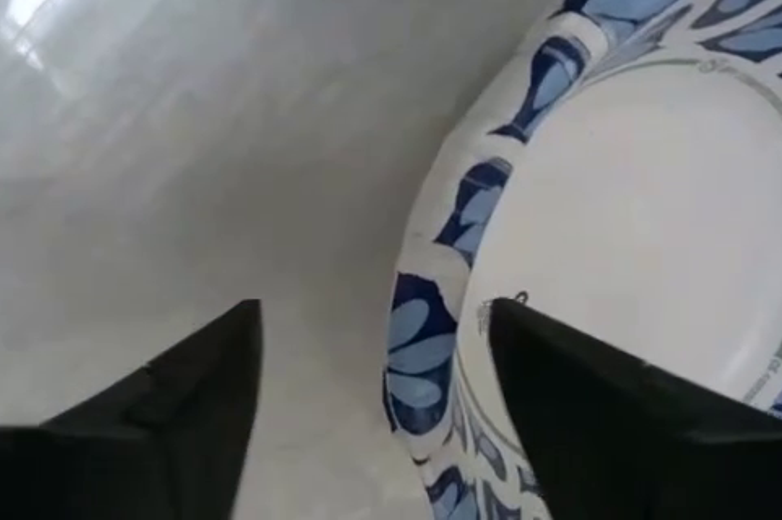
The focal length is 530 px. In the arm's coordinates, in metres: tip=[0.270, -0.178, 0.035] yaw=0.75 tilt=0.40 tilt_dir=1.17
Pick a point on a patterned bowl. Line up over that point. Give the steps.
Patterned bowl: pixel (659, 111)
Going straight down, the gripper lands at: (378, 324)
Gap right in the picture ≈ 0.094 m
Gap up in the picture ≈ 0.045 m
Picture right, in the arm's axes = (cos(yaw), sin(yaw)) = (cos(0.75), sin(0.75)) = (0.732, 0.682)
Picture up, in the arm's axes = (-sin(yaw), cos(yaw)) = (-0.682, 0.732)
Move = gap right · picture right + gap up · picture up = 0.094 · (0.732, 0.682) + 0.045 · (-0.682, 0.732) = (0.038, 0.097) m
Goal = tip + move = (0.270, -0.178) + (0.038, 0.097) = (0.308, -0.081) m
Distance to move = √(0.038² + 0.097²) = 0.104 m
Lined up to begin with (within 0.02 m)? 0.104 ≥ 0.02, so no
